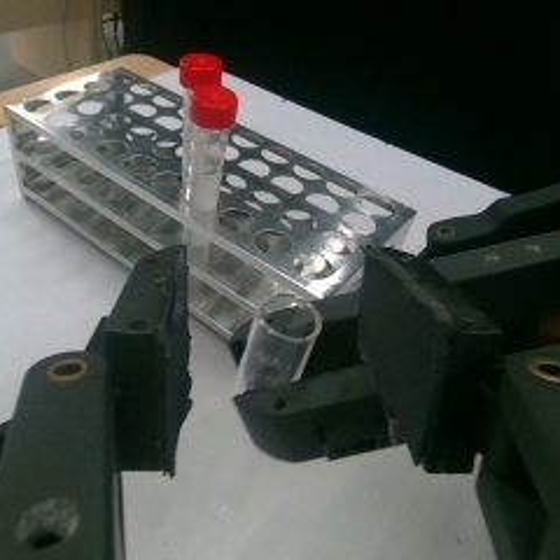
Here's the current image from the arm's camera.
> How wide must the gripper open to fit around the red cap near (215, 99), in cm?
1.9 cm
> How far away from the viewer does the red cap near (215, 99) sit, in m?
0.219 m
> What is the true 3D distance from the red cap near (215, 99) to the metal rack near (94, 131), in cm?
12.1 cm
